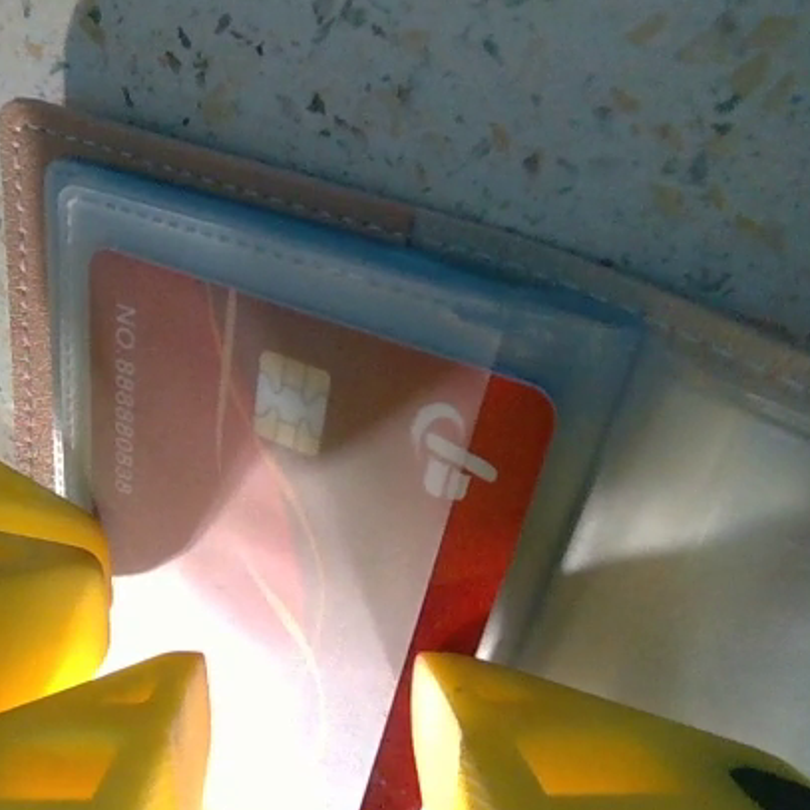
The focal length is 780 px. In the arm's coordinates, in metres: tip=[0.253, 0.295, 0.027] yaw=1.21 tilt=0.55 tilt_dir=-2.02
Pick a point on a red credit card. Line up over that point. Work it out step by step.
Red credit card: at (200, 434)
Spot straight below the gripper: (335, 664)
Gap right in the picture ≈ -0.018 m
Gap up in the picture ≈ 0.028 m
Picture right, in the arm's axes = (cos(yaw), sin(yaw)) = (cos(1.21), sin(1.21)) = (0.353, 0.936)
Picture up, in the arm's axes = (-sin(yaw), cos(yaw)) = (-0.936, 0.353)
Move = gap right * picture right + gap up * picture up = -0.018 * (0.353, 0.936) + 0.028 * (-0.936, 0.353) = (-0.033, -0.007) m
Target = tip + move = (0.253, 0.295) + (-0.033, -0.007) = (0.220, 0.288) m
Distance to move = sqrt((-0.033)^2 + (-0.007)^2) = 0.034 m
Lined up already (within 0.02 m)? 0.034 >= 0.02, so no
